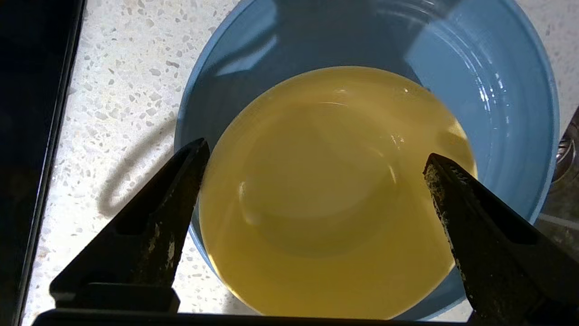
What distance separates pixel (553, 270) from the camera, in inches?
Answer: 2.7 inches
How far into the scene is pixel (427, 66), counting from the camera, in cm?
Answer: 16.8 centimetres
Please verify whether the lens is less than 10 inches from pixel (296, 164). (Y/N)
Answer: Y
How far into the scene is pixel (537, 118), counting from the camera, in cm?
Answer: 16.5 centimetres
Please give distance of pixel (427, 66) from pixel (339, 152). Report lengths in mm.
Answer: 77 millimetres
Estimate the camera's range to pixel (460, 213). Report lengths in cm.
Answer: 9.5 centimetres
